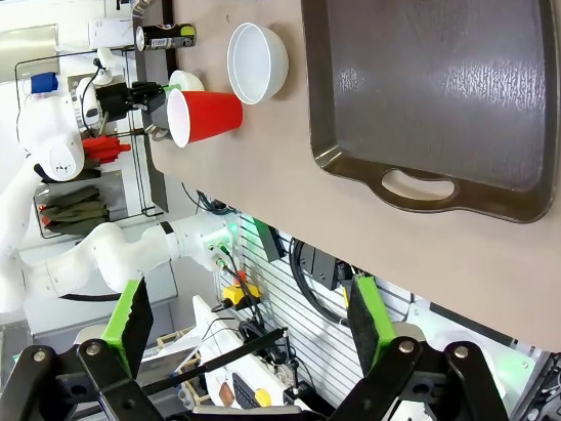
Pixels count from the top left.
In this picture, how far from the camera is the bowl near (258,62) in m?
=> approximately 0.538 m
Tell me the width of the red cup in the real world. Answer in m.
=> approximately 0.077 m
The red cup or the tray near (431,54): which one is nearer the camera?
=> the tray
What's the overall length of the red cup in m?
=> approximately 0.130 m
